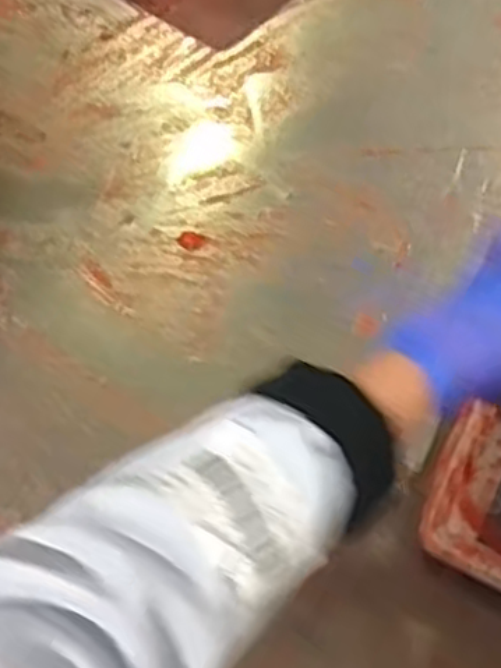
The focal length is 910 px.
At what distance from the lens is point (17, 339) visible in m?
0.711

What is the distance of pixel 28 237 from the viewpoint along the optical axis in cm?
75.5

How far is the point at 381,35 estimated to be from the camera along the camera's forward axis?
855mm

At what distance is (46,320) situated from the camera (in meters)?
0.721

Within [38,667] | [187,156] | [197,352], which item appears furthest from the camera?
[187,156]

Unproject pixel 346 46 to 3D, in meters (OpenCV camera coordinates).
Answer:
(0.091, -0.270, 0.856)

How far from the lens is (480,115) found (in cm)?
79.8

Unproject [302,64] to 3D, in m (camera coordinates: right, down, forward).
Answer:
(0.049, -0.250, 0.847)

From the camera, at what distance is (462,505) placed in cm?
55.1

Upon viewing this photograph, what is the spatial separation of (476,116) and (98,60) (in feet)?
1.138

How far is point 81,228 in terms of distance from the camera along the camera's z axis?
0.766 metres

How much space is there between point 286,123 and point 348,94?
0.065 meters

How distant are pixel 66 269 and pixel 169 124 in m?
0.174

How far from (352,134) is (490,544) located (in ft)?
1.332

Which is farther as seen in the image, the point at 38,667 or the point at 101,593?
the point at 101,593

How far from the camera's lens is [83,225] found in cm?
76.9

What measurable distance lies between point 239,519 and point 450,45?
2.014ft

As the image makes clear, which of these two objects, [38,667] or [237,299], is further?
[237,299]

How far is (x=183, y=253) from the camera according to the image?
74.2 centimetres

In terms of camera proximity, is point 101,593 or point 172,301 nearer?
point 101,593

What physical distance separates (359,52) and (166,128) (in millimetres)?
197

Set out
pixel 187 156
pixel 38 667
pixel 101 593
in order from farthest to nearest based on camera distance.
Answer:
pixel 187 156 > pixel 101 593 > pixel 38 667

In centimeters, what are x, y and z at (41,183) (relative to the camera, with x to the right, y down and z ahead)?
(-17.3, -12.6, 78.2)
